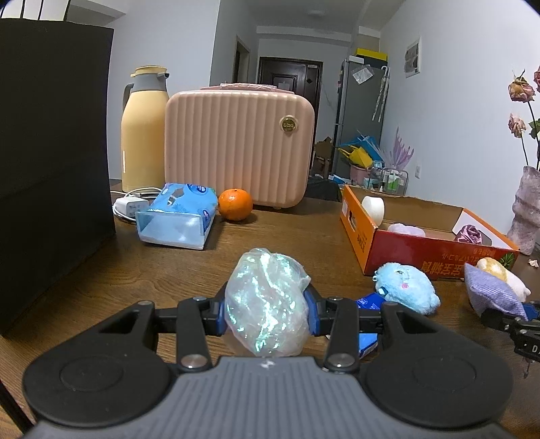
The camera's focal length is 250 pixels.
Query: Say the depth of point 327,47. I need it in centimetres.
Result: 373.9 cm.
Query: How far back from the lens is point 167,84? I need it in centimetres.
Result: 239.5 cm.
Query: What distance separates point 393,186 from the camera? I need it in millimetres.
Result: 1849 mm.
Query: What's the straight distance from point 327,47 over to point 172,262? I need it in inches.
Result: 194.2 in.
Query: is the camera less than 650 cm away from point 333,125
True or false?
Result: True.
